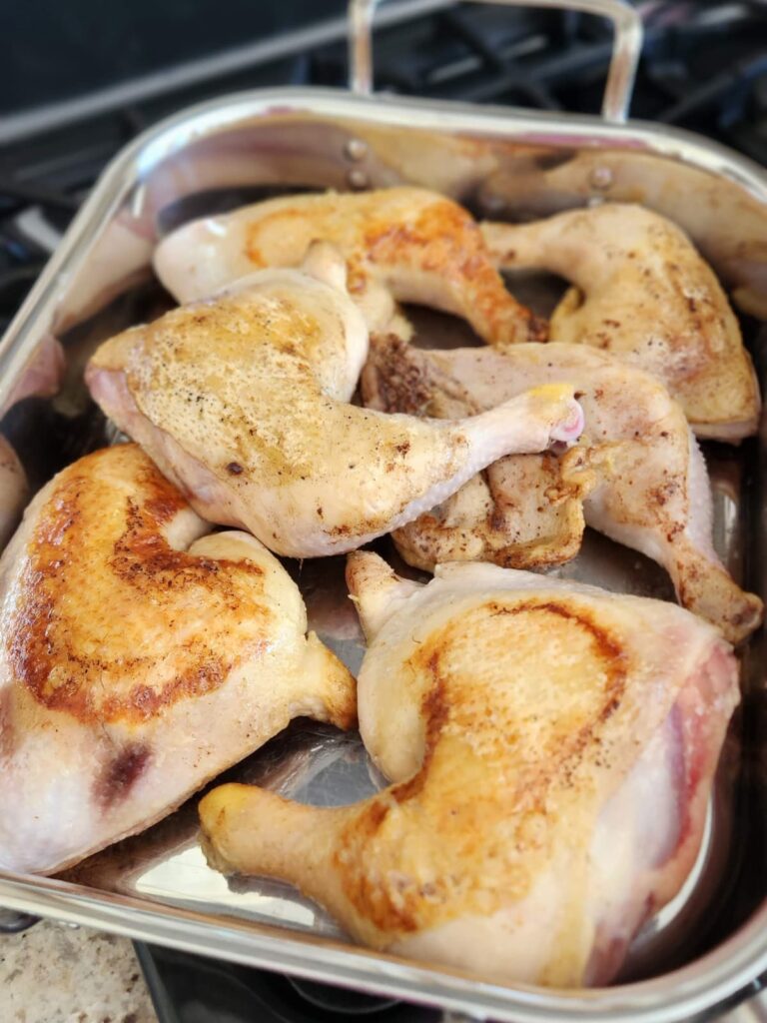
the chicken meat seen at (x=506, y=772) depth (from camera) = 52.9 centimetres
